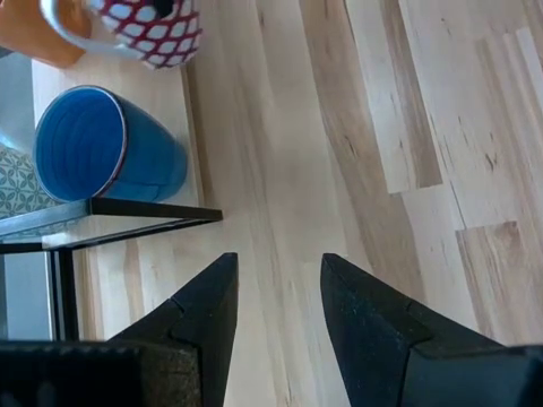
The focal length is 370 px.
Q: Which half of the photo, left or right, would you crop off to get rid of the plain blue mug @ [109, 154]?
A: Left
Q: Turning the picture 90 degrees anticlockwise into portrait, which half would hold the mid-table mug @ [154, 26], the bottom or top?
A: Bottom
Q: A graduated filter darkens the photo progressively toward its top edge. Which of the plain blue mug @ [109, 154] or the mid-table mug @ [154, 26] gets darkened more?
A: The mid-table mug
